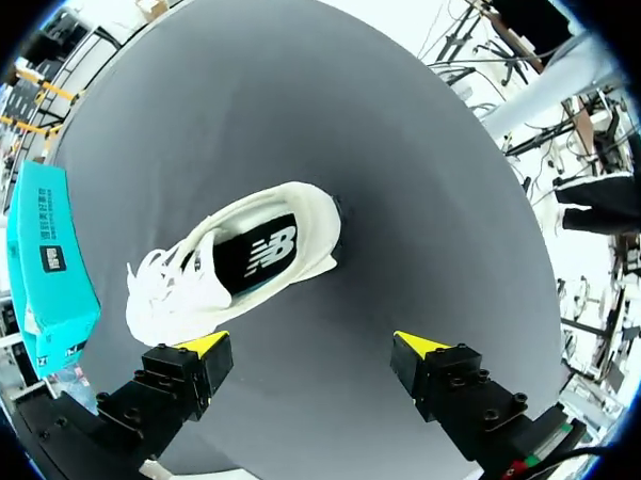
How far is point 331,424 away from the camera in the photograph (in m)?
0.237

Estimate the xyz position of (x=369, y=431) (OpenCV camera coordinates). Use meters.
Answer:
(0.076, 0.279, 0.236)

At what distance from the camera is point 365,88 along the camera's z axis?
24.8cm

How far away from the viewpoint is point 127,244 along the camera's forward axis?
244mm

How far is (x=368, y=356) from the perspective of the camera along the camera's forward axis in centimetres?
24.0

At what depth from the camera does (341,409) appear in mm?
237

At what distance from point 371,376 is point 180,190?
33.9 cm

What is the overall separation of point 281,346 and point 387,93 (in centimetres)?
35.0

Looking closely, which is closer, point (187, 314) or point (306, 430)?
point (187, 314)

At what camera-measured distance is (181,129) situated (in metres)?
0.248

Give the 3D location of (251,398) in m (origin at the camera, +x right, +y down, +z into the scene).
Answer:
(-0.092, 0.212, 0.238)

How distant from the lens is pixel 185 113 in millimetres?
249

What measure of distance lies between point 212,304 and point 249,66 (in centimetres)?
32.5

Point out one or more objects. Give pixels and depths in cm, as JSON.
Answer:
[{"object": "table", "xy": [400, 182], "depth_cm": 24.5}]

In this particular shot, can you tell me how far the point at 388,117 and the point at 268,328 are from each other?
296 mm

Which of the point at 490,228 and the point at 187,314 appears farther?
the point at 490,228

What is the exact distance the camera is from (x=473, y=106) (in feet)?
2.373
